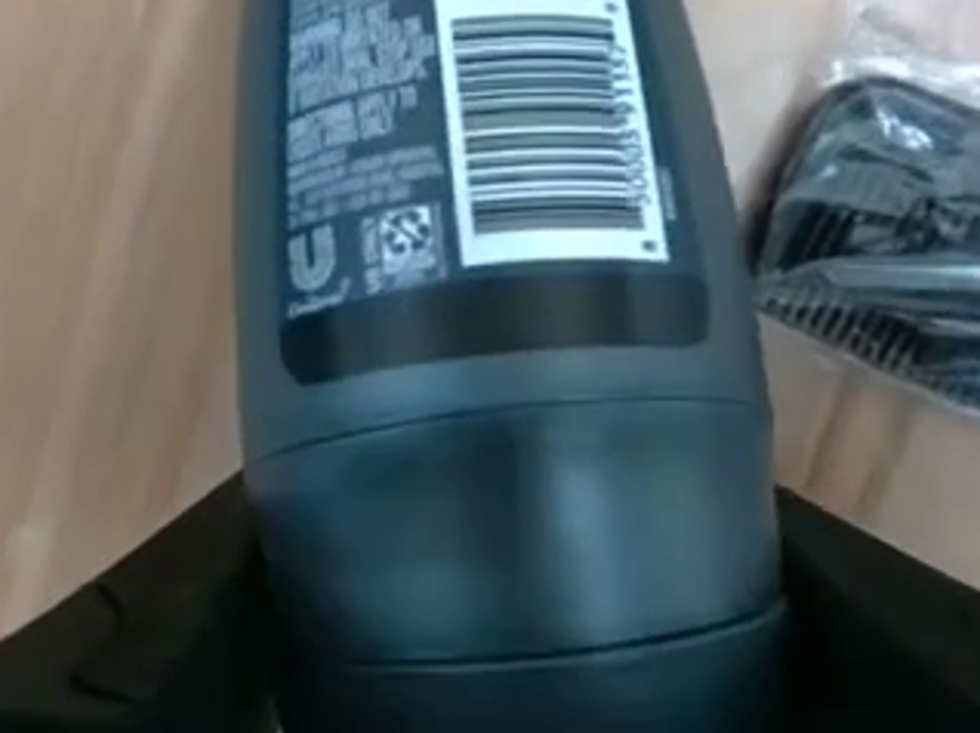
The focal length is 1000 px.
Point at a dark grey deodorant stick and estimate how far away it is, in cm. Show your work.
Pixel: (479, 174)
Edges: (243, 339), (754, 312)
Apparent size = √((754 − 243)² + (339 − 312)²) = 512 px
True size ≈ 4.2 cm
Depth = focal length × true size ÷ apparent size = 1000 × 4.2 ÷ 512 = 8.2 cm
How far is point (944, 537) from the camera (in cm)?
11.0
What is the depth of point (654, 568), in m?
0.072
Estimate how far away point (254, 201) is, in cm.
8.4
